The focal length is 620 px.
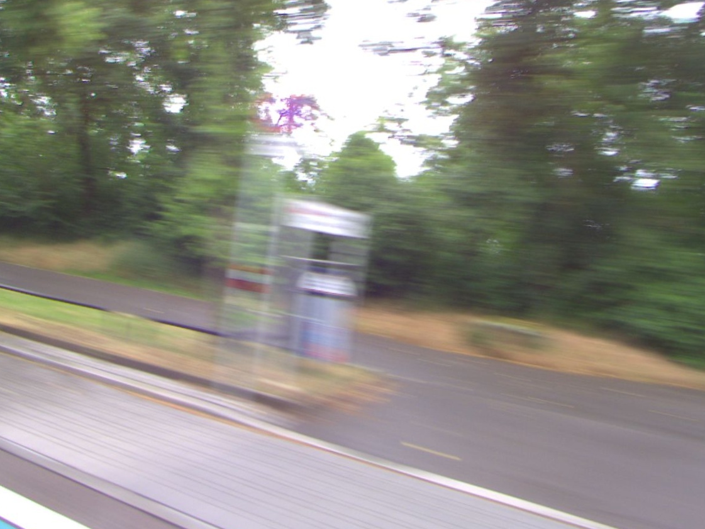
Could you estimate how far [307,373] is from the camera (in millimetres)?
7127

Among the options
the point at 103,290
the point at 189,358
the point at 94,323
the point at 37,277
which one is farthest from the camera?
the point at 37,277

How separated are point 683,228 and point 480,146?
4.28m

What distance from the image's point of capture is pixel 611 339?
40.7 feet

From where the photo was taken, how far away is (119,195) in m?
18.8

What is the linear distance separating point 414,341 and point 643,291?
438 cm

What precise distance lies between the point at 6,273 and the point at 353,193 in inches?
333

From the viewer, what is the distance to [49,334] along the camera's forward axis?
747 cm

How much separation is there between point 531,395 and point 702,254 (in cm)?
548

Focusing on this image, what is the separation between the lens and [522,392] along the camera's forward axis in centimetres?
855

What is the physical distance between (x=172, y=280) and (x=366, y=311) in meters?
4.94

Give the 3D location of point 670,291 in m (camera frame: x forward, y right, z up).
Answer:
(11.93, 5.59, -0.47)

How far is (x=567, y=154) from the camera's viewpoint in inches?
528

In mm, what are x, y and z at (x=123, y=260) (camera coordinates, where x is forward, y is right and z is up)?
(15348, -5898, 101)

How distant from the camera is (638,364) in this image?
1126 centimetres

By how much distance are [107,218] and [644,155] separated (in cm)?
1457

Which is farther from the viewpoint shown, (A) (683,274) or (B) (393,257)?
(B) (393,257)

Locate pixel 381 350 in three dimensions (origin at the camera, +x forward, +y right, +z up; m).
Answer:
(10.34, 0.44, -1.36)

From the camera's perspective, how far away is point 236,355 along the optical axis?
7504 mm

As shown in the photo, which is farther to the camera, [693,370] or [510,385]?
[693,370]

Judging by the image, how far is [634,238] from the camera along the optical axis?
38.9 feet

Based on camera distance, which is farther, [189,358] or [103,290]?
[103,290]

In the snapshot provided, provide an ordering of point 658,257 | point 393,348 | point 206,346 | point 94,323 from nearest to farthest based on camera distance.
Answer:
1. point 206,346
2. point 94,323
3. point 393,348
4. point 658,257
